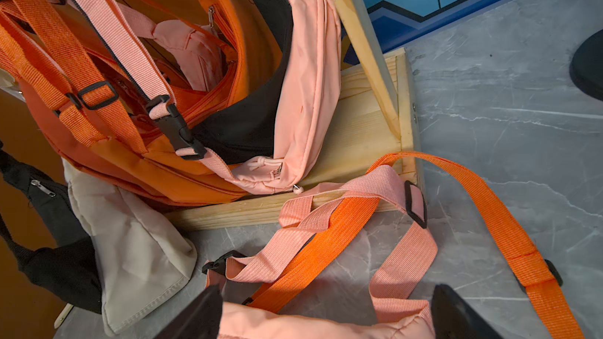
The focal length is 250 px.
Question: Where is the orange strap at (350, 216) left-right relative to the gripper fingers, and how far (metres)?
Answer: 0.024 m to the right

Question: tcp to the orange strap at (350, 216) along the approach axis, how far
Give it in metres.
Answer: about 0.161 m

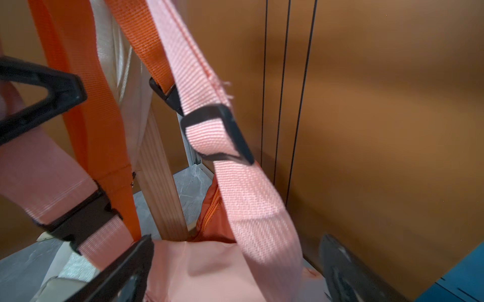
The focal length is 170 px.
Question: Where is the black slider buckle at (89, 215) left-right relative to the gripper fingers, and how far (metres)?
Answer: 0.124 m to the left

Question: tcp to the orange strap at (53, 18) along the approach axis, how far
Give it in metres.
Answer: about 0.063 m

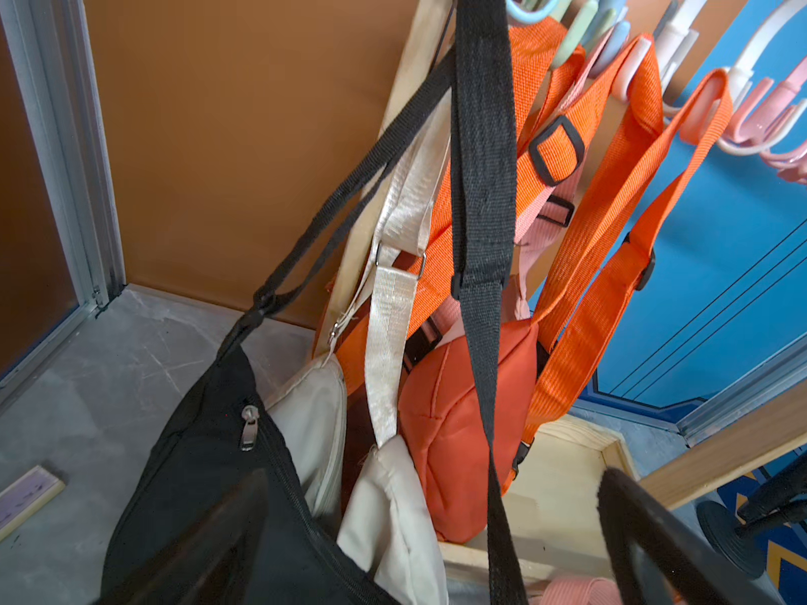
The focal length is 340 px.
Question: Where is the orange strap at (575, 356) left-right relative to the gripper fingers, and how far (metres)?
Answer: 0.128 m to the right

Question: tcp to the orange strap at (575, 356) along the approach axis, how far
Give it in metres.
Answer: about 0.193 m

